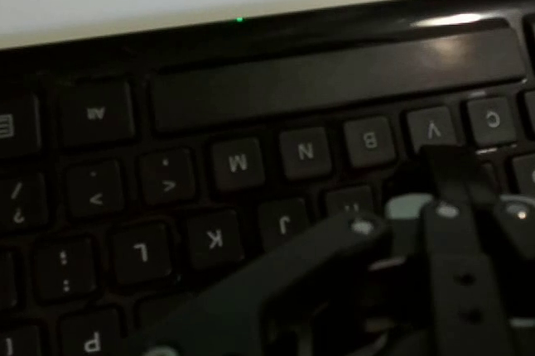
The distance from the space bar at (204, 98) to the keyboard at (42, 183) is 5 cm.
From the viewpoint of this photo, the space bar at (204, 98) is 17 cm away.
Based on the photo, the length of the space bar at (204, 98) is estimated at 11 cm.
